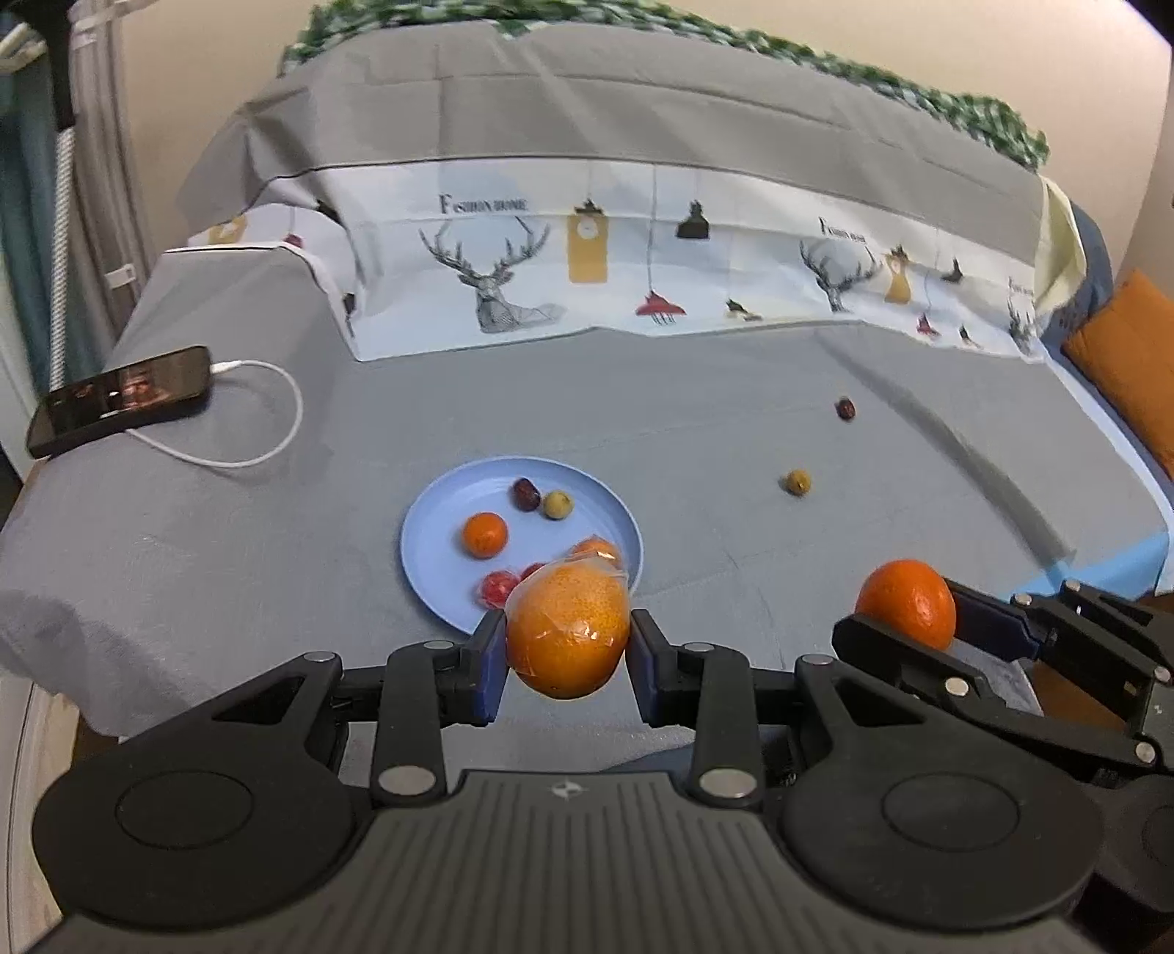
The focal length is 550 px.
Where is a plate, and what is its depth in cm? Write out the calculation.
Location: (439, 543)
Endpoints: (401, 565), (626, 506)
Size in the image = sqrt((626 - 401)**2 + (565 - 506)**2) = 233 px
Real size ~ 20.0 cm
Depth = focal length * real size / size in the image = 550 * 20.0 / 233 = 47.2 cm
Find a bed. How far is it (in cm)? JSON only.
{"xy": [660, 439], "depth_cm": 59.1}
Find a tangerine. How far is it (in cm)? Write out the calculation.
Location: (483, 535)
Endpoints: (461, 536), (508, 536)
Size in the image = 508 - 461 = 47 px
Real size ~ 3.8 cm
Depth = focal length * real size / size in the image = 550 * 3.8 / 47 = 44.5 cm
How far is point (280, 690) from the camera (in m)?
0.082
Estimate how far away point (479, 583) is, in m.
0.429
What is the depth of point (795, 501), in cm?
54.4
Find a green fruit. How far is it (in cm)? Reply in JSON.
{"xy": [795, 481], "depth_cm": 54.6}
